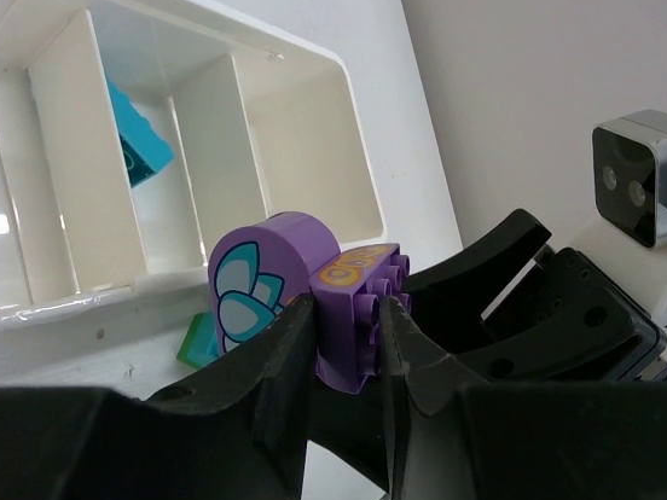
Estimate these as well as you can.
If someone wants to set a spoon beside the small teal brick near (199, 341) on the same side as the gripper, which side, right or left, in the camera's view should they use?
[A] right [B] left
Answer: [A]
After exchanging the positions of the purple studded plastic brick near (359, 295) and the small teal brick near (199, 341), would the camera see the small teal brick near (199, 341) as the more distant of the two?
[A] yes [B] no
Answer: [B]
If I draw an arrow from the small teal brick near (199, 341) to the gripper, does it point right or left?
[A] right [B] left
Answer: [A]
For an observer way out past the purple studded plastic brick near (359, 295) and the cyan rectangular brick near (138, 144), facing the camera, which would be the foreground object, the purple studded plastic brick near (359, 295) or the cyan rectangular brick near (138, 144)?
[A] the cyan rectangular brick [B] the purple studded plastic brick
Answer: [A]
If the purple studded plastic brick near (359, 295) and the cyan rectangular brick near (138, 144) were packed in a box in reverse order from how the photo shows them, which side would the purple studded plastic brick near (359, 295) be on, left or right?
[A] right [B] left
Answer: [B]
